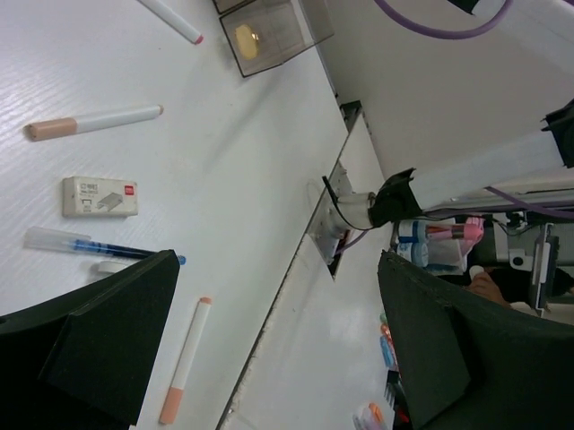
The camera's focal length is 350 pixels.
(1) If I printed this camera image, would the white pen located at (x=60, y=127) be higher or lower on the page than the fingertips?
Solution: Higher
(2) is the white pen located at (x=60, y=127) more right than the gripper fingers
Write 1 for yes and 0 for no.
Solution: 0
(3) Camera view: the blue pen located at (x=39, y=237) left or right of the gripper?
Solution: Left
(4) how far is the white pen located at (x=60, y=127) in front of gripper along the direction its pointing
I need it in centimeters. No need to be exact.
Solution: 14 cm
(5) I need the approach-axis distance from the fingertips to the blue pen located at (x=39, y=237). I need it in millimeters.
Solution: 71 mm
